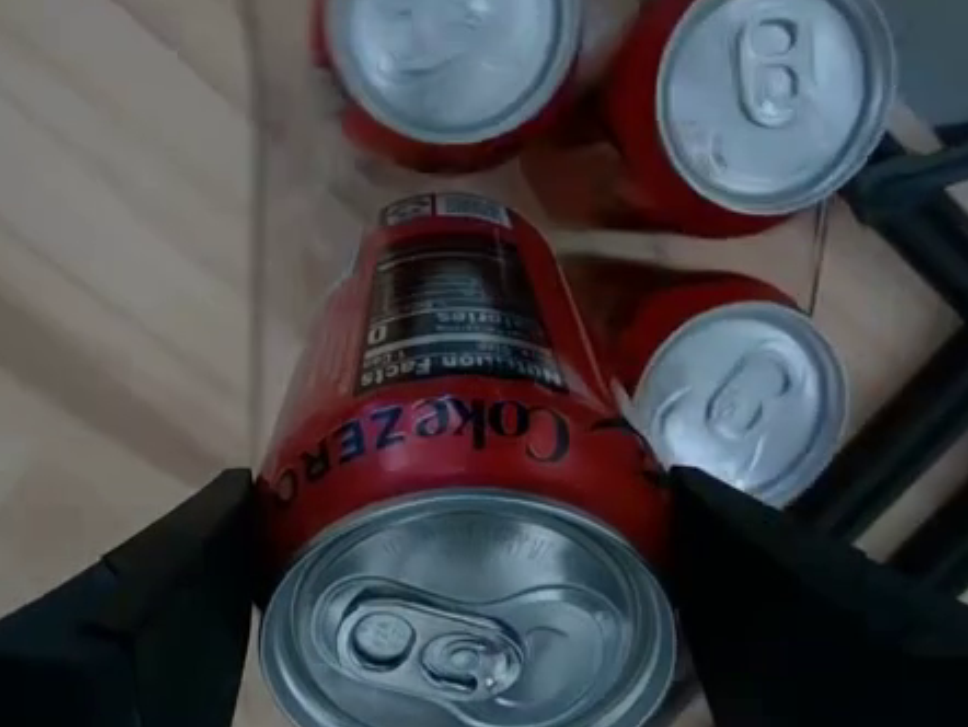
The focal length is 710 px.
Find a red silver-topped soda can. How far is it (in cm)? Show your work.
Pixel: (447, 55)
Edge pixels: (336, 76), (570, 76)
Size in pixels = 570 - 336 = 234 px
Real size ~ 5.1 cm
Depth = focal length * real size / size in pixels = 710 * 5.1 / 234 = 15.5 cm
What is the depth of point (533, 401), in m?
0.085
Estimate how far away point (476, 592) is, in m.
0.083
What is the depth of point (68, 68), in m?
0.271
